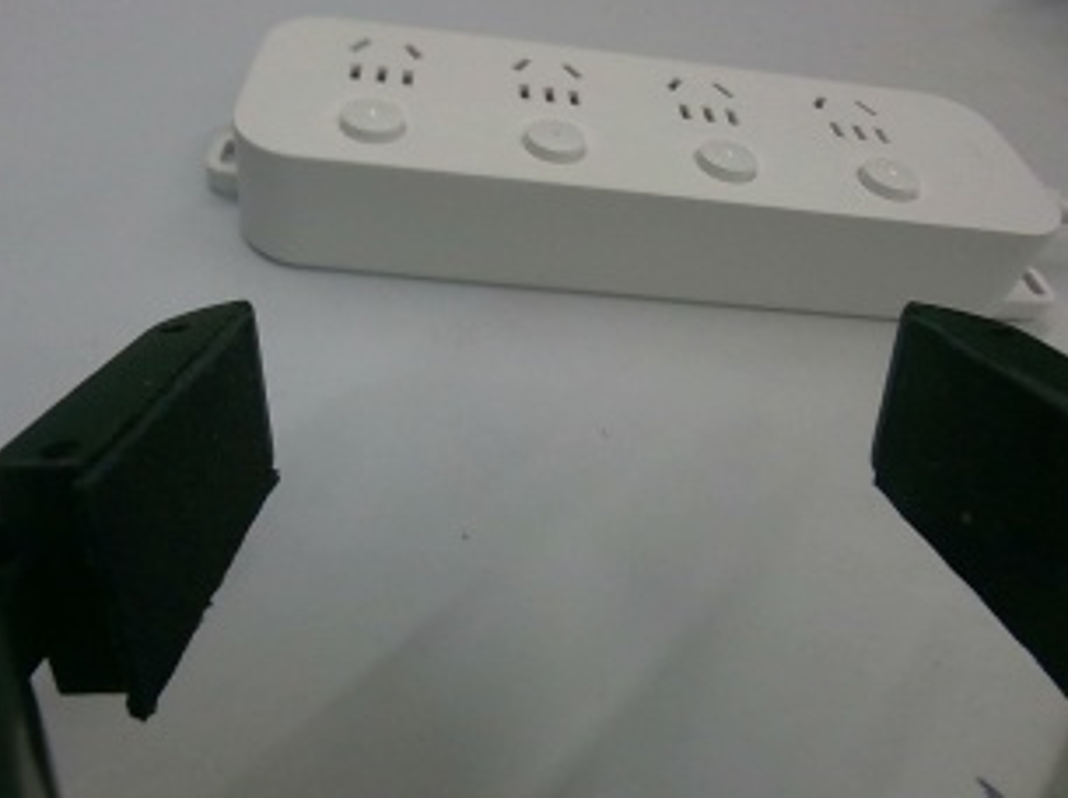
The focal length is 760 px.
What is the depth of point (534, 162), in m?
0.173
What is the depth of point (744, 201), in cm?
17.4
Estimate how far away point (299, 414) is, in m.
0.155
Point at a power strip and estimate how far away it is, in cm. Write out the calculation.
Location: (439, 155)
Endpoints: (231, 133), (1060, 212)
Size in pixels = √((1060 - 231)² + (212 - 133)²) = 833 px
Real size ≈ 20.1 cm
Depth = focal length · real size / size in pixels = 760 · 20.1 / 833 = 18.3 cm
